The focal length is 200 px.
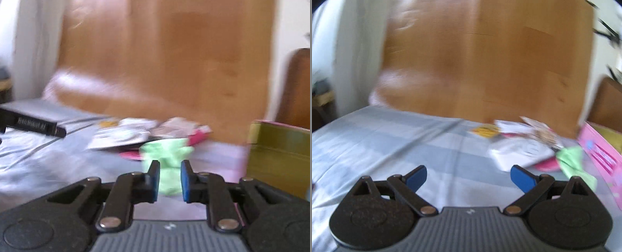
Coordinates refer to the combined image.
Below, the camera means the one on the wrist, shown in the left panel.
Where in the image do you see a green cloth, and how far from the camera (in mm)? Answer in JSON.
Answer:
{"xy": [168, 157], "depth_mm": 289}

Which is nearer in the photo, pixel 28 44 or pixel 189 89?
pixel 189 89

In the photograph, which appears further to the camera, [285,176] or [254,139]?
[254,139]

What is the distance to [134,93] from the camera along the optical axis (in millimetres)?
578

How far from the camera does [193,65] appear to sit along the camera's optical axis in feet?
1.578

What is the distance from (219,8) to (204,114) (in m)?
0.280

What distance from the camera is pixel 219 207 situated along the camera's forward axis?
6.3 cm

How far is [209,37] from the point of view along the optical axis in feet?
1.443

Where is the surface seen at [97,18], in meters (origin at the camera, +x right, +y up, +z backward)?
(-0.199, 0.359, -0.571)

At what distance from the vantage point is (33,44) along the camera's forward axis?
729 mm

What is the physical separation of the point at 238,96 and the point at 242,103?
1.9 centimetres

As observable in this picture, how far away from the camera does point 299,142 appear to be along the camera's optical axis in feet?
1.116

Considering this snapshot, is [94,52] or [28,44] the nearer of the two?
[94,52]

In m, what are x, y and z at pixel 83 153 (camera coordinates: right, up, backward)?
(-0.127, -0.050, -0.327)

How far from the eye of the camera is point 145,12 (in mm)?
487

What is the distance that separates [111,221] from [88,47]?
0.681 m

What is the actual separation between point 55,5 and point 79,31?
0.237 m

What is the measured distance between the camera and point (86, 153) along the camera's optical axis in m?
0.331
